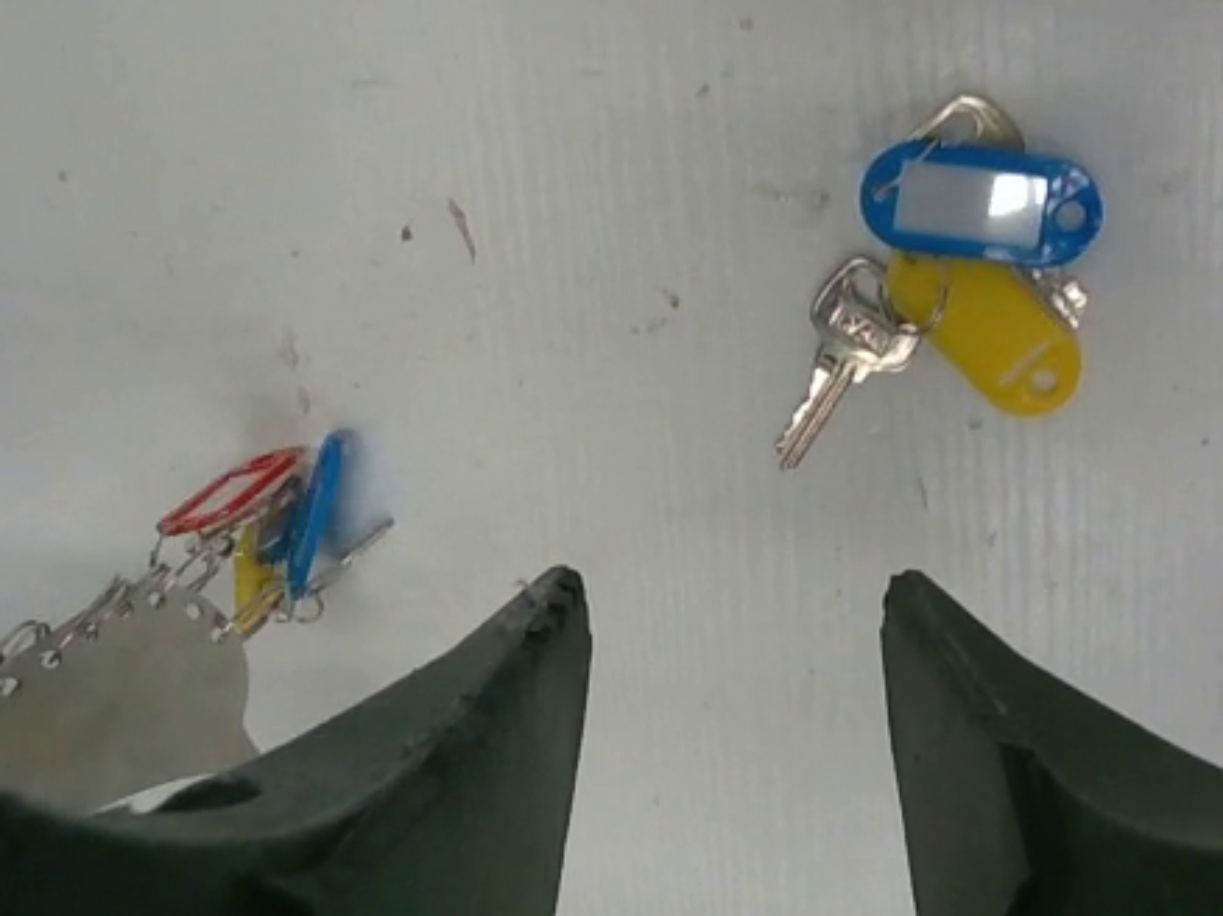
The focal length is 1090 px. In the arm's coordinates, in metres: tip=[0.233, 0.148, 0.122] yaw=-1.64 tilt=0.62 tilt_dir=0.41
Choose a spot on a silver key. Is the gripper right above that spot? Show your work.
Silver key: pixel (864, 342)
Going straight down, the gripper lands at: (890, 391)
Offset right in the picture ≈ -0.006 m
Offset up in the picture ≈ 0.011 m
Picture right, in the arm's axes = (cos(yaw), sin(yaw)) = (cos(-1.64), sin(-1.64)) = (-0.069, -0.998)
Picture up, in the arm's axes = (-sin(yaw), cos(yaw)) = (0.998, -0.069)
Move = offset right · picture right + offset up · picture up = -0.006 · (-0.069, -0.998) + 0.011 · (0.998, -0.069) = (0.011, 0.005) m
Target = tip + move = (0.233, 0.148) + (0.011, 0.005) = (0.244, 0.153) m
Length of the move = √(0.011² + 0.005²) = 0.012 m
Lined up (within 0.02 m)? 0.012 < 0.02, so yes
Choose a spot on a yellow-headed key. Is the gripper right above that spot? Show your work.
Yellow-headed key: pixel (1001, 336)
Going straight down, the gripper lands at: (890, 391)
Offset right in the picture ≈ 0.024 m
Offset up in the picture ≈ 0.015 m
Picture right, in the arm's axes = (cos(yaw), sin(yaw)) = (cos(-1.64), sin(-1.64)) = (-0.069, -0.998)
Picture up, in the arm's axes = (-sin(yaw), cos(yaw)) = (0.998, -0.069)
Move = offset right · picture right + offset up · picture up = 0.024 · (-0.069, -0.998) + 0.015 · (0.998, -0.069) = (0.013, -0.025) m
Target = tip + move = (0.233, 0.148) + (0.013, -0.025) = (0.246, 0.123) m
Length of the move = √(0.013² + (-0.025)²) = 0.028 m
Lined up (within 0.02 m)? 0.028 ≥ 0.02, so no
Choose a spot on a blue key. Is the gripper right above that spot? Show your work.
Blue key: pixel (961, 202)
Going straight down, the gripper lands at: (890, 391)
Offset right in the picture ≈ 0.014 m
Offset up in the picture ≈ 0.042 m
Picture right, in the arm's axes = (cos(yaw), sin(yaw)) = (cos(-1.64), sin(-1.64)) = (-0.069, -0.998)
Picture up, in the arm's axes = (-sin(yaw), cos(yaw)) = (0.998, -0.069)
Move = offset right · picture right + offset up · picture up = 0.014 · (-0.069, -0.998) + 0.042 · (0.998, -0.069) = (0.041, -0.017) m
Target = tip + move = (0.233, 0.148) + (0.041, -0.017) = (0.274, 0.131) m
Length of the move = √(0.041² + (-0.017)²) = 0.044 m
Lined up (within 0.02 m)? 0.044 ≥ 0.02, so no
